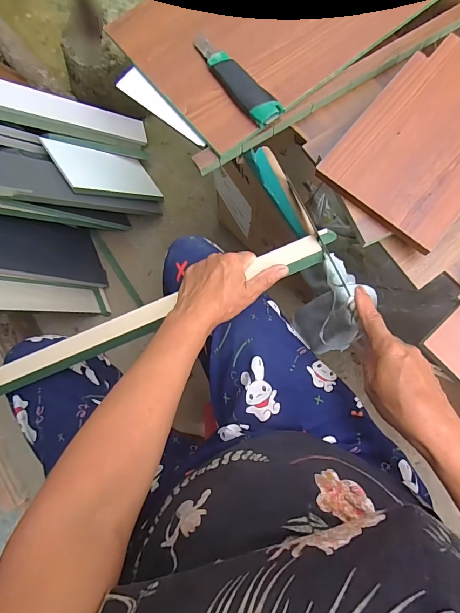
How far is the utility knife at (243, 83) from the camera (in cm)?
48.0
